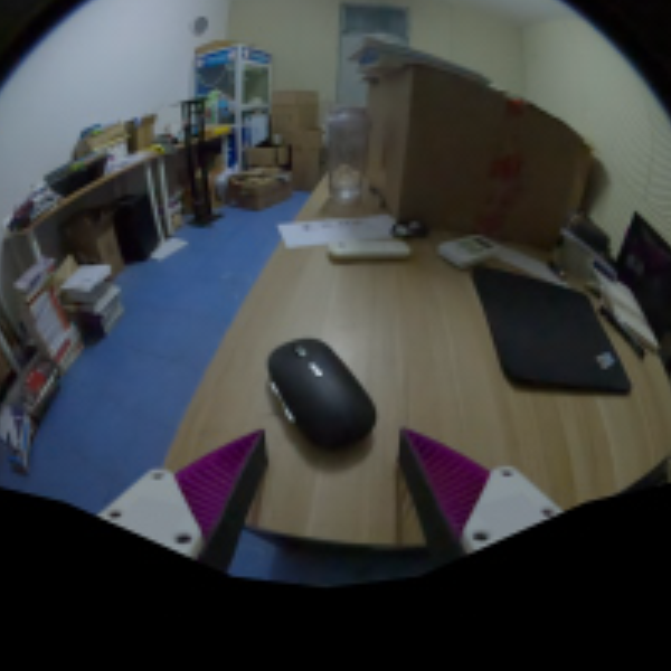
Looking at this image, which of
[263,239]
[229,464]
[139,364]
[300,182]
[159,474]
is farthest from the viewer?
[300,182]

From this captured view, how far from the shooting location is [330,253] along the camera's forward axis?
1.260ft

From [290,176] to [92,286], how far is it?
6.975 ft

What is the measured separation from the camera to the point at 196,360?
1155mm

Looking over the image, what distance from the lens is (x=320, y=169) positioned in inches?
109.11

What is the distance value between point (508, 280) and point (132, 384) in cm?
131.9

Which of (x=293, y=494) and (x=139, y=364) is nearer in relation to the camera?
(x=293, y=494)

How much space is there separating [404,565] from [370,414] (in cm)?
77.1

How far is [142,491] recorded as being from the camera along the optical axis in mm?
82

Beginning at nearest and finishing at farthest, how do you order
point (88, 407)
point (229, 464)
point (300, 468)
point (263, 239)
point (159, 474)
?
1. point (159, 474)
2. point (229, 464)
3. point (300, 468)
4. point (88, 407)
5. point (263, 239)

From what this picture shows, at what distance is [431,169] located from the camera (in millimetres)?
424

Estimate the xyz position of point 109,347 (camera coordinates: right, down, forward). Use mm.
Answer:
(-1125, 75, 1138)

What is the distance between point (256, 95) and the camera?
2.591 meters

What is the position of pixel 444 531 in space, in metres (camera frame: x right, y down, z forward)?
(0.038, 0.068, 0.078)

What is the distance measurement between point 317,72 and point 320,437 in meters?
3.920

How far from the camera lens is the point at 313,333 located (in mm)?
284

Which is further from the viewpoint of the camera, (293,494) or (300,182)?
(300,182)

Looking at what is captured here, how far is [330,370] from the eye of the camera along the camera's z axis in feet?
0.706

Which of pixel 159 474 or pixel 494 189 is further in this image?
pixel 494 189

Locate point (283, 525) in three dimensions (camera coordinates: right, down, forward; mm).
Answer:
(-31, 120, 155)

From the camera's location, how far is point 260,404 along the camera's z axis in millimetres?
221

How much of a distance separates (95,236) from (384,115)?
181.5 cm

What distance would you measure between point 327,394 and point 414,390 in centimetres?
8.4
